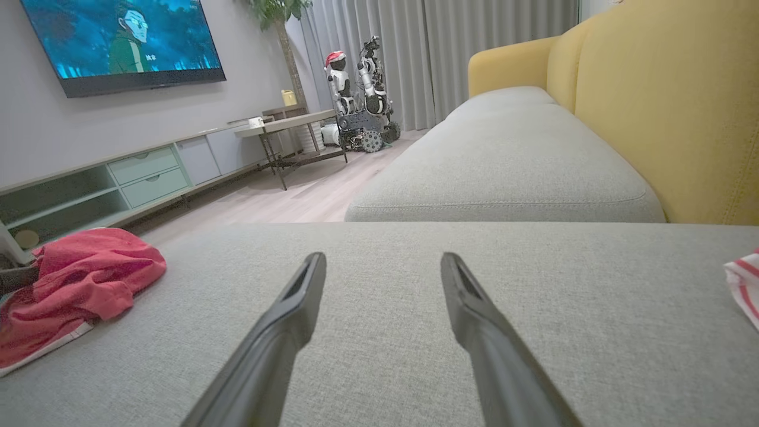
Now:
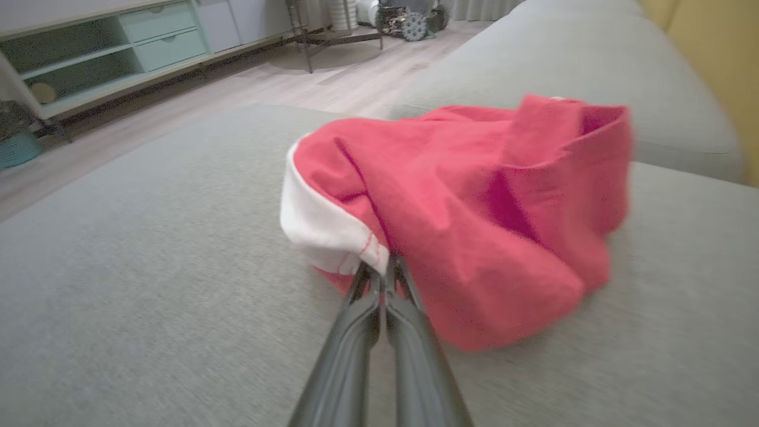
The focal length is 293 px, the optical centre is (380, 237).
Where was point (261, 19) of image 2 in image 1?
[238, 152]
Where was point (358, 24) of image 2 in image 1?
[324, 145]
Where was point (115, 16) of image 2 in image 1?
[103, 165]
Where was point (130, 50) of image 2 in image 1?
[116, 191]
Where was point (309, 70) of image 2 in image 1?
[284, 187]
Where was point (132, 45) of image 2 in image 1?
[118, 187]
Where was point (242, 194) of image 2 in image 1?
[187, 312]
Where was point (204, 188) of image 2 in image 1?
[153, 312]
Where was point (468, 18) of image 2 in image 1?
[416, 127]
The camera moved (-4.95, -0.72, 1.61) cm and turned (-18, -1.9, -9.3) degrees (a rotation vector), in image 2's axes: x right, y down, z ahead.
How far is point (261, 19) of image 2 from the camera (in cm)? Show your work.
Same point in image 1: (238, 152)
Lens distortion: small
With the camera's turn undone = (238, 152) rotated by (18, 1.9, 9.3) degrees = (253, 14)
Parallax in x = 253 − 261 = -8 px, too small to triangulate
Estimated depth ≈ 205.0 cm
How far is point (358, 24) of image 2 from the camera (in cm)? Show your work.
Same point in image 1: (324, 145)
Lens distortion: small
With the camera's turn undone = (324, 145) rotated by (18, 1.9, 9.3) degrees = (352, 21)
Parallax in x = 352 − 358 = -6 px, too small to triangulate
Estimated depth ≈ 308.6 cm
